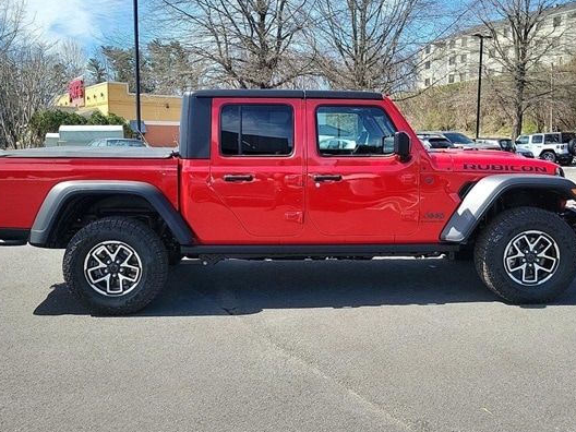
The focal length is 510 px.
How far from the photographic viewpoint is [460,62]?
91.3ft

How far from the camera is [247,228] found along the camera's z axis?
4587 mm

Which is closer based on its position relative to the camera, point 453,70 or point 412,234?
point 412,234

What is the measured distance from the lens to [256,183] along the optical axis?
4488mm

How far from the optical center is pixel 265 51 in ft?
52.5

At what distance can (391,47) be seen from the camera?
17587mm

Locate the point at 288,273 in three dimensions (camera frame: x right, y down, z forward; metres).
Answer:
(0.01, 0.65, 5.83)

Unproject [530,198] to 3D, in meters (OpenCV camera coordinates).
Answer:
(2.40, -0.18, 4.97)

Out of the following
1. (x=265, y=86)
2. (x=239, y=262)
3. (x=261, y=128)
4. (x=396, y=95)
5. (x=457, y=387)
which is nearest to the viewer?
(x=457, y=387)

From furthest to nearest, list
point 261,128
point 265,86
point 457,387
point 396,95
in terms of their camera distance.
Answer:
1. point 396,95
2. point 265,86
3. point 261,128
4. point 457,387

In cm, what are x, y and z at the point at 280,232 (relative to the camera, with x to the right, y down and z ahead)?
(-6, 15, 461)

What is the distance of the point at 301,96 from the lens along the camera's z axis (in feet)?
15.1

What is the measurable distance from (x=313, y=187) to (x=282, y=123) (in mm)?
640

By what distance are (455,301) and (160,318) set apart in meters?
2.70

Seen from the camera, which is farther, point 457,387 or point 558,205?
point 558,205

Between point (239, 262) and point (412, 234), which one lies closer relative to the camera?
point (412, 234)

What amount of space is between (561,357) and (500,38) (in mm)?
37280

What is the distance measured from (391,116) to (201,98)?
172 cm

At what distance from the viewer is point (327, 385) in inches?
127

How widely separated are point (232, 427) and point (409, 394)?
1080mm

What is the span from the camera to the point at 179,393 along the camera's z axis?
10.4ft

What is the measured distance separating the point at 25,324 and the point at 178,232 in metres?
1.45

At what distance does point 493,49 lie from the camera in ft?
108
